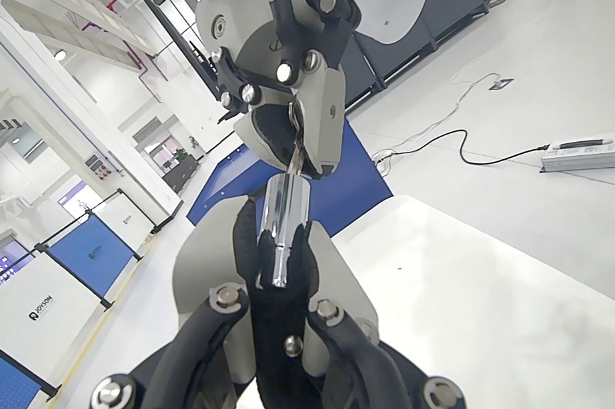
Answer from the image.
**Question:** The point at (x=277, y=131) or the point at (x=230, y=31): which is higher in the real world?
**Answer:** the point at (x=230, y=31)

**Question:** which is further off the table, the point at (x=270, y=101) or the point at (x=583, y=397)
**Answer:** the point at (x=270, y=101)

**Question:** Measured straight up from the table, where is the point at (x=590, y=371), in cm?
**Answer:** 0.0 cm

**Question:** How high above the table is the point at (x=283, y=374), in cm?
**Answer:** 23.5 cm

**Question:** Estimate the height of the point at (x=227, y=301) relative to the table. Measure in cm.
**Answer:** 27.1 cm

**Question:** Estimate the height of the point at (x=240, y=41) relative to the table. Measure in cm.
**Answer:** 33.6 cm

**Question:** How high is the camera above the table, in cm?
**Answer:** 30.6 cm

